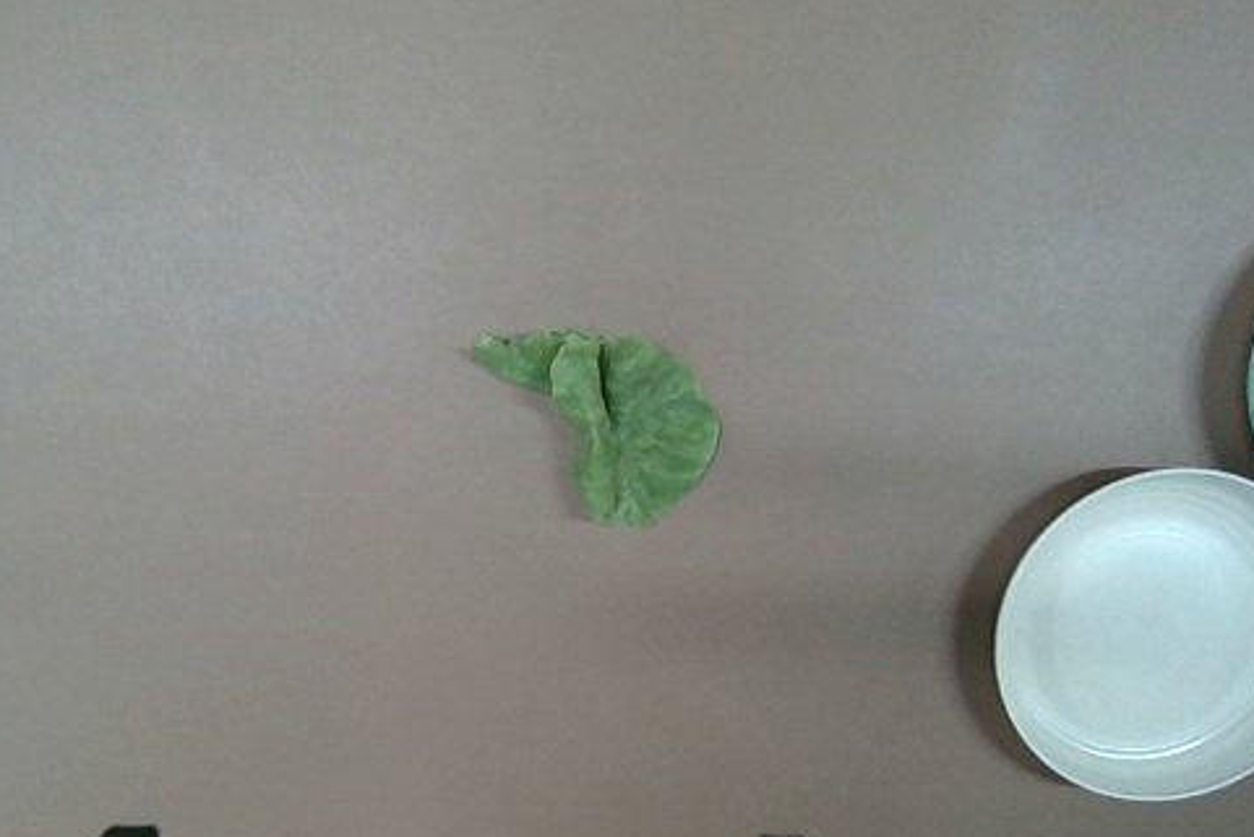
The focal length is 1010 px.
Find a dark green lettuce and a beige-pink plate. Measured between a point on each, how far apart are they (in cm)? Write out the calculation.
Dark green lettuce: pixel (621, 421), depth ≈ 58.2 cm
Beige-pink plate: pixel (1169, 634), depth ≈ 59.4 cm
Difference across the image ≈ 35.0 cm
Depth difference = 59.4 - 58.2 = 1.2 cm
Total distance = √(difference across the image² + depth difference²) = √(35.0² + 1.2²) = 35.0 cm
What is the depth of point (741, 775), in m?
0.621
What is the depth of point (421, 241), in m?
0.575
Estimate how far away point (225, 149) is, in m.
0.568
